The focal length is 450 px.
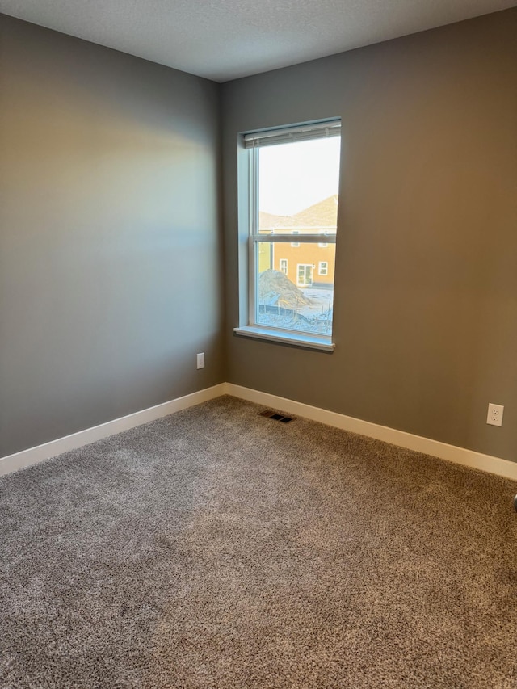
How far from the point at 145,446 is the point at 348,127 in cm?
234

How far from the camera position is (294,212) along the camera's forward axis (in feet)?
10.6

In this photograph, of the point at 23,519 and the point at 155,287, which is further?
the point at 155,287

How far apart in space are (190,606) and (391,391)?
5.82 ft

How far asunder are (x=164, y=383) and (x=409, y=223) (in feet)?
6.49

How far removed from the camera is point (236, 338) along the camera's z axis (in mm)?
3643

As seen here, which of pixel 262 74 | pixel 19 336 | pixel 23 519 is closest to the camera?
pixel 23 519

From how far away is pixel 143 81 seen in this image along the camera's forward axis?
283cm

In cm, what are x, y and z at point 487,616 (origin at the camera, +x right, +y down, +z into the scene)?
(80, 95, 156)

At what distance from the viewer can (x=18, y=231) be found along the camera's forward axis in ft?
7.83

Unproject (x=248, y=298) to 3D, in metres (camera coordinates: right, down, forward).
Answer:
(-0.08, -0.37, 3.62)

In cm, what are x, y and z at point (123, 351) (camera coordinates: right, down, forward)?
(-90, 5, 299)

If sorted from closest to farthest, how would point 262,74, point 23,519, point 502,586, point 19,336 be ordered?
point 502,586
point 23,519
point 19,336
point 262,74

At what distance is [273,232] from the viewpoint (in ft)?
11.1

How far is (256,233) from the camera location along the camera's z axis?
3484 mm

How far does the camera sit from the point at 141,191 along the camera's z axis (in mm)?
2924

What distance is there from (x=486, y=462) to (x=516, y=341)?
0.71 m

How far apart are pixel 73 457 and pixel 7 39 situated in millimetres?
2240

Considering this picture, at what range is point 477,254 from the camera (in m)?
2.40

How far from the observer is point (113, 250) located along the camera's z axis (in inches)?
111

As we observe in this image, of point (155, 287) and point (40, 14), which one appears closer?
point (40, 14)

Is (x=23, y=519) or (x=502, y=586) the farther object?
(x=23, y=519)

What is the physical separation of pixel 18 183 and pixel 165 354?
1.42 metres
